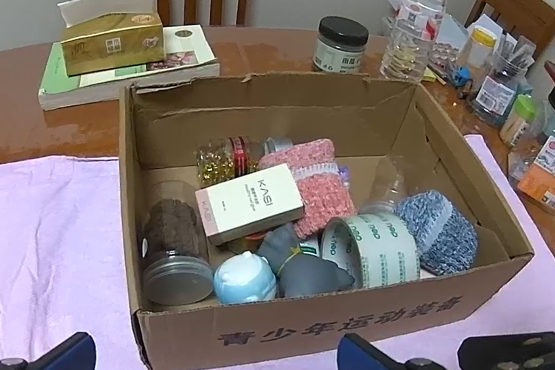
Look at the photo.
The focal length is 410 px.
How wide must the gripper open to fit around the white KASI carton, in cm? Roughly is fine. about 4 centimeters
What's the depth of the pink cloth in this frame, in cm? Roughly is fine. about 34 centimeters
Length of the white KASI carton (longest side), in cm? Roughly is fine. about 8 centimeters
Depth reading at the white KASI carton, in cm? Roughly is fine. about 31 centimeters
